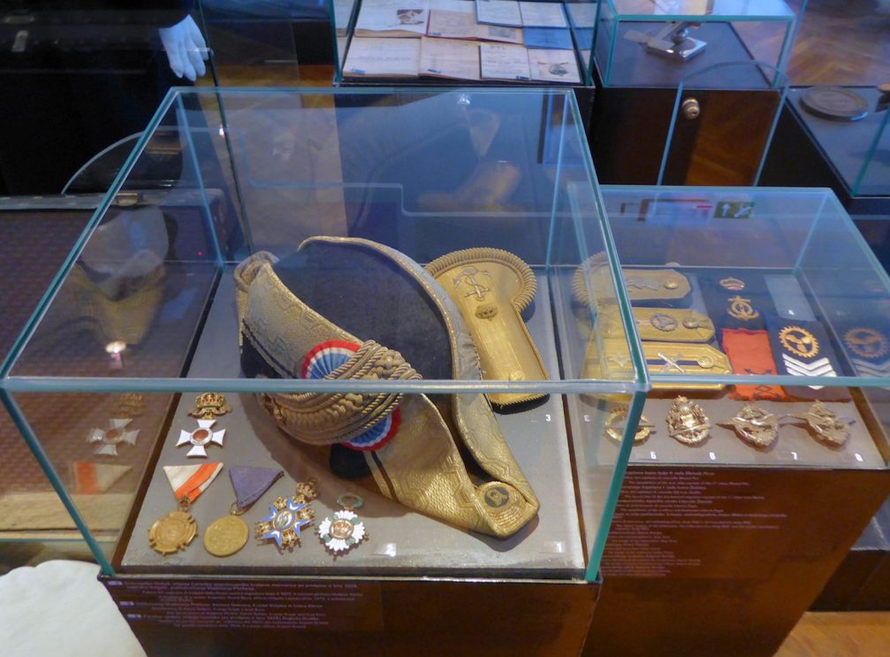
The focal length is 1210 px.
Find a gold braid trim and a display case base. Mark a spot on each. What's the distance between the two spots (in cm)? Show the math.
Gold braid trim: at (342, 406), depth: about 113.7 cm
Display case base: at (353, 615), depth: about 125.4 cm
Offset across the image: about 22.5 cm
Depth offset = 125.4 - 113.7 = 11.7 cm
Distance = sqrt(offset across the image^2 + depth offset^2) = sqrt(22.5^2 + 11.7^2) = 25.4 cm
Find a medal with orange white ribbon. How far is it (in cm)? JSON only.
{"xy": [185, 497], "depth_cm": 125.1}
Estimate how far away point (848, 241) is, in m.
1.39
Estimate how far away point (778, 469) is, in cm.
124.8
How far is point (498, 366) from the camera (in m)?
1.34
